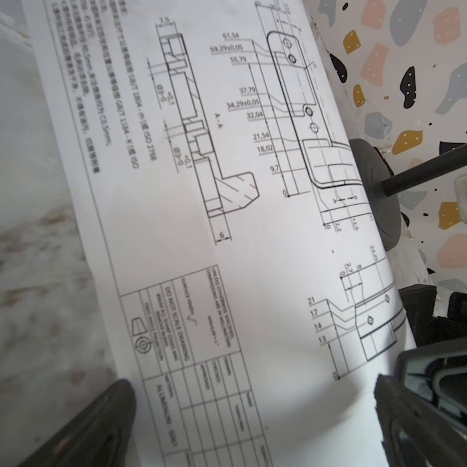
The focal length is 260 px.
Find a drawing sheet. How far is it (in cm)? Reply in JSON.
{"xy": [254, 315], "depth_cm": 10.1}
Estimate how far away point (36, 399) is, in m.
0.08
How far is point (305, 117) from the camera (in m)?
0.12
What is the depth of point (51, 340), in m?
0.08
